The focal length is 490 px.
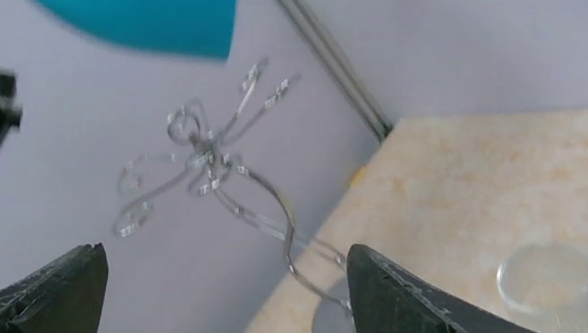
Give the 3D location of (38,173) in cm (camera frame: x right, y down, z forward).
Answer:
(-35.1, 1.0, 63.3)

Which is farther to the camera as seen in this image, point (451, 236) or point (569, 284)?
point (451, 236)

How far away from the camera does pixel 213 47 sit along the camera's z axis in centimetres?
23.7

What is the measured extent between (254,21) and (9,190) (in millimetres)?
466

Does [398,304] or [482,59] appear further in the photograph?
[482,59]

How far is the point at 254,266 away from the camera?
33.16 inches

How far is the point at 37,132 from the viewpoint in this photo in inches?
24.83

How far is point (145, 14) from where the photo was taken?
0.218 m

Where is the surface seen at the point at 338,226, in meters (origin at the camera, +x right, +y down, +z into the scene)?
(0.072, 0.101, 0.822)

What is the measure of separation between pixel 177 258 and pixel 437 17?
0.526 m

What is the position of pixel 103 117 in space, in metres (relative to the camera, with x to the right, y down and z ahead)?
(-0.277, -0.071, 0.683)

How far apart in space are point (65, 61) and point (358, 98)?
52.3 centimetres

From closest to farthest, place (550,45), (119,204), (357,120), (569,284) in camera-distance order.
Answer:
(569,284) → (550,45) → (119,204) → (357,120)

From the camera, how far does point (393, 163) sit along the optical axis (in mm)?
857

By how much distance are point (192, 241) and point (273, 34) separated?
0.377 m

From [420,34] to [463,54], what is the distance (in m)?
0.069

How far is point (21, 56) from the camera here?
617 millimetres

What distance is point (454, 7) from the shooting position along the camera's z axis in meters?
0.693

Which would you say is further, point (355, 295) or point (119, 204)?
point (119, 204)

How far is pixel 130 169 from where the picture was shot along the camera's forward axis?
2.322 feet

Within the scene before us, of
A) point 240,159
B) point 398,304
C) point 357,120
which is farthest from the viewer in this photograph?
point 357,120

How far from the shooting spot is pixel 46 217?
2.104 feet

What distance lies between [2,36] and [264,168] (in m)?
0.445
